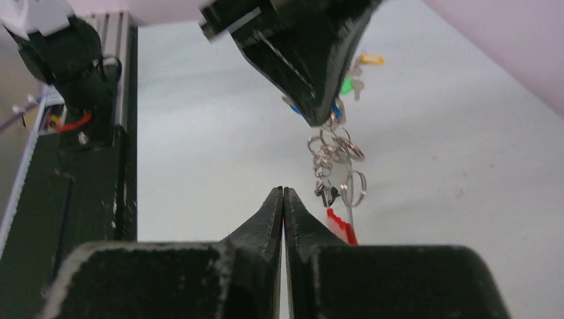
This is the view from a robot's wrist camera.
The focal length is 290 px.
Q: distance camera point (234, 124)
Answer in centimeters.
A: 46.1 cm
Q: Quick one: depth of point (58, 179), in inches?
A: 15.1 in
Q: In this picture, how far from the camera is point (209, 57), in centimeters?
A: 56.6 cm
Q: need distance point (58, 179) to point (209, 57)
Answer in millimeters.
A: 332 mm
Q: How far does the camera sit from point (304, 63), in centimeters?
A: 16.5 cm
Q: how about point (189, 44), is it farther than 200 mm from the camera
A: Yep
